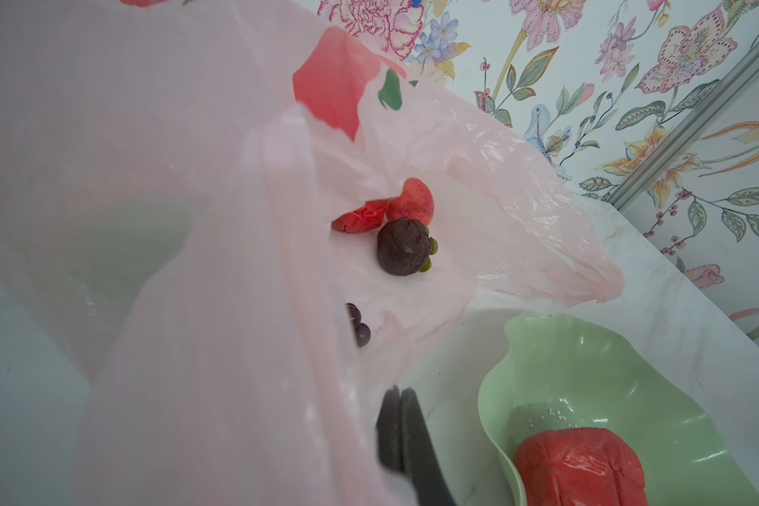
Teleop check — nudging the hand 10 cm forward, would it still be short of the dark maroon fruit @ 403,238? Yep.
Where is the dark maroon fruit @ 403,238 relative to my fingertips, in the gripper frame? 0.5 cm right, 3.2 cm down, 19.4 cm forward.
